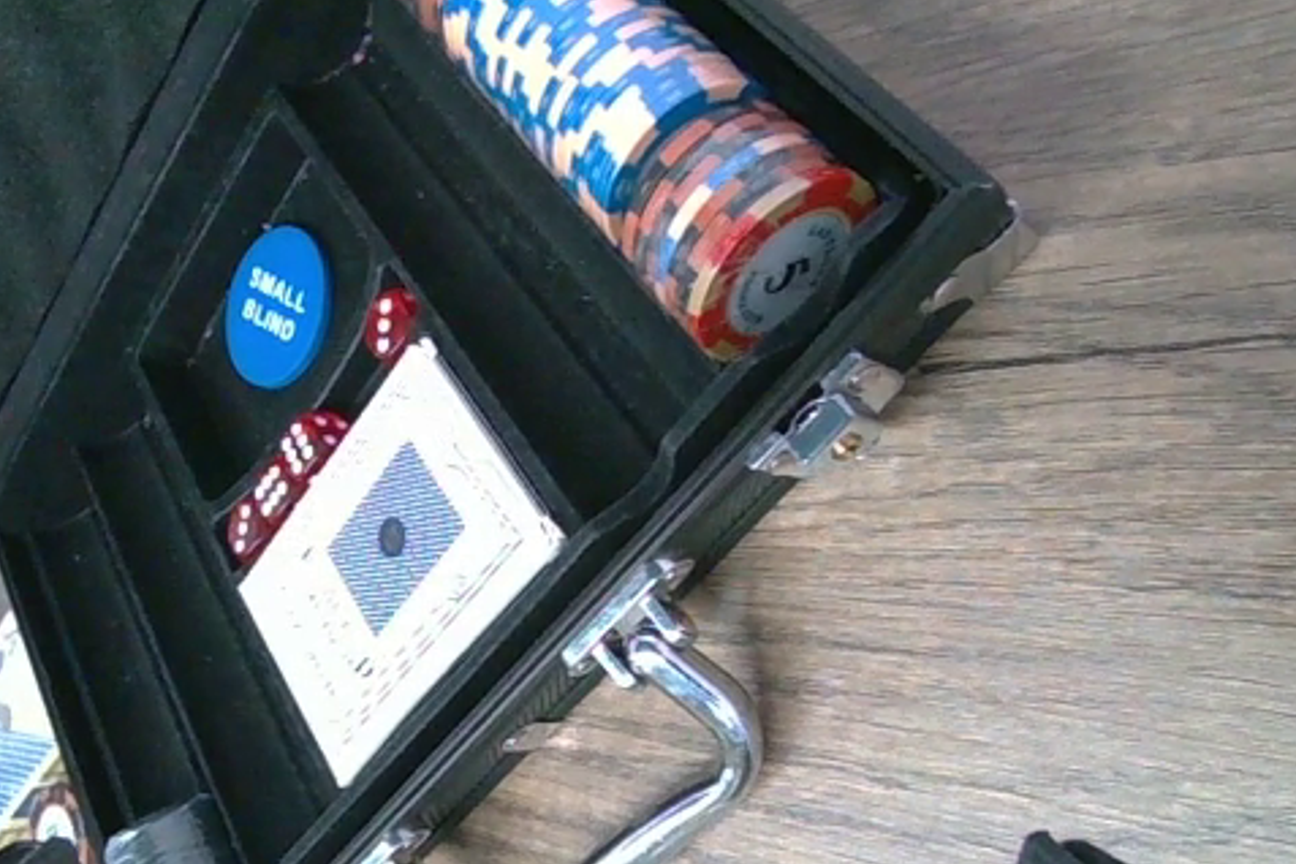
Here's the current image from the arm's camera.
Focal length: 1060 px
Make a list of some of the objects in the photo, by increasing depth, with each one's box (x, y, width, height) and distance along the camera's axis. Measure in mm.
white card deck: [239, 342, 323, 443], 244 mm
red die: [361, 285, 57, 79], 265 mm
red die: [280, 410, 68, 74], 281 mm
red die: [250, 459, 54, 76], 290 mm
red die: [226, 494, 48, 71], 298 mm
blue small blind button: [226, 226, 105, 163], 313 mm

